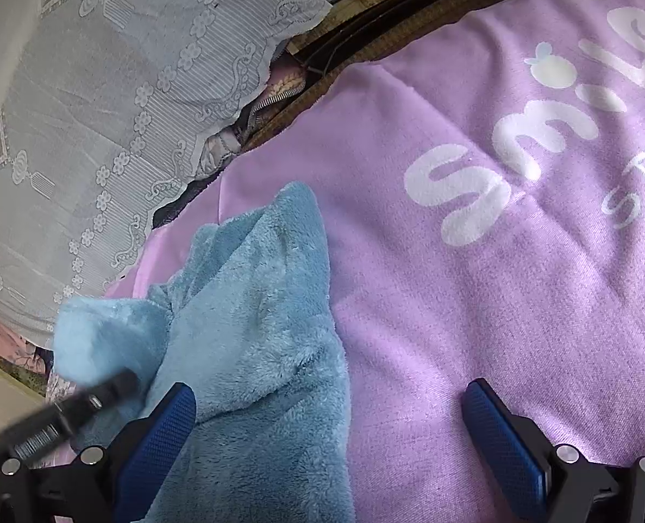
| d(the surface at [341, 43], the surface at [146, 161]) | 17.5 inches |
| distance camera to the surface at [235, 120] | 21.4 inches |
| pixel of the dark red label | not found |
